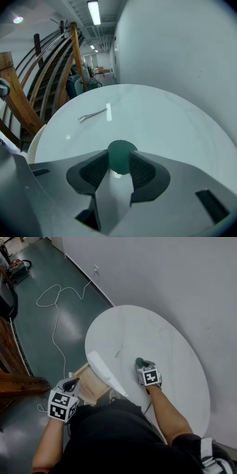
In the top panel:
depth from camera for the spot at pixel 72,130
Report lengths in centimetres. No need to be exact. 16 cm
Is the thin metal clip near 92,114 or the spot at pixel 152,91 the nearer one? The thin metal clip near 92,114
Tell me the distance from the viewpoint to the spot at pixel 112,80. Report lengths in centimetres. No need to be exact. 339 cm
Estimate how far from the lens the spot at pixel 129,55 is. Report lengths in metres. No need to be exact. 0.99 m
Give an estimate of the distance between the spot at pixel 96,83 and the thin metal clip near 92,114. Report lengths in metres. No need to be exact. 2.47 m
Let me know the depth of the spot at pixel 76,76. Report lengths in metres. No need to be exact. 1.45 m
